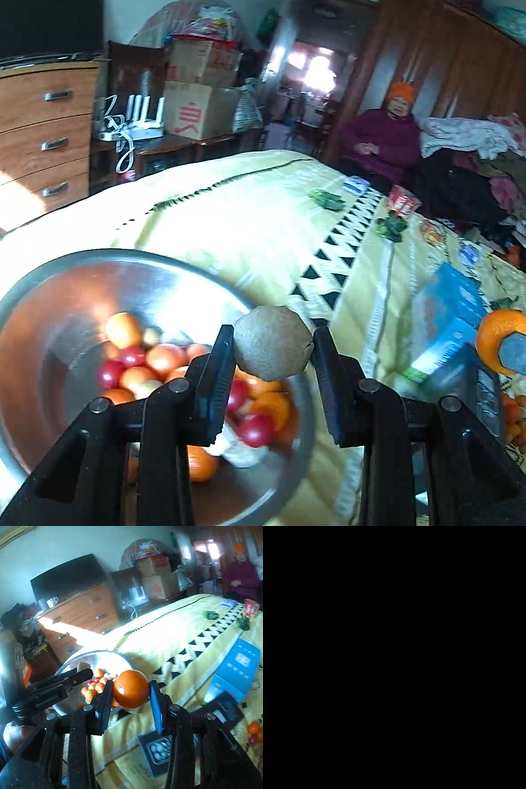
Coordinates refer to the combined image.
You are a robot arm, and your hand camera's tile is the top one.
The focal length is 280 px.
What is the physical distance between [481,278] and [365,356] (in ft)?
2.760

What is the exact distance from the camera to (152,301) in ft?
0.930

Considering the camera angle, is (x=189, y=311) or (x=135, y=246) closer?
(x=189, y=311)

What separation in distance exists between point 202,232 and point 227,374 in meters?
0.416

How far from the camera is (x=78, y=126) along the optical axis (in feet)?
2.460

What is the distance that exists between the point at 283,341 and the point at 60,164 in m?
1.081

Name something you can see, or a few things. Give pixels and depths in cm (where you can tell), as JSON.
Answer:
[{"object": "bed", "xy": [261, 235], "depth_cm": 53.8}, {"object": "steel bowl", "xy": [33, 288]}, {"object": "brown kiwi", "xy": [273, 340], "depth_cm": 10.5}]

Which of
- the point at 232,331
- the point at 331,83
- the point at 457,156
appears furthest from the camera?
the point at 331,83

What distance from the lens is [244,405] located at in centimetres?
20.7

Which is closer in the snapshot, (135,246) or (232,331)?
(232,331)

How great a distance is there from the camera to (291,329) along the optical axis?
0.109 metres

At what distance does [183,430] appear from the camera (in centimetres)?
6.3

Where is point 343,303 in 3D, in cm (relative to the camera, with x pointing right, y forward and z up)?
(13.3, 44.2, -6.9)

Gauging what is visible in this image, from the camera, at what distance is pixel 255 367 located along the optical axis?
4.06 inches

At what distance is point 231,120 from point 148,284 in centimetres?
166.3

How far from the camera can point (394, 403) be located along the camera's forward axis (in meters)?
0.065

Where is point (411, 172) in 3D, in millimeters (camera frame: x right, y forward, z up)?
(870, 1407, 539)

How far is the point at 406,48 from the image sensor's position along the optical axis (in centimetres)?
131.7
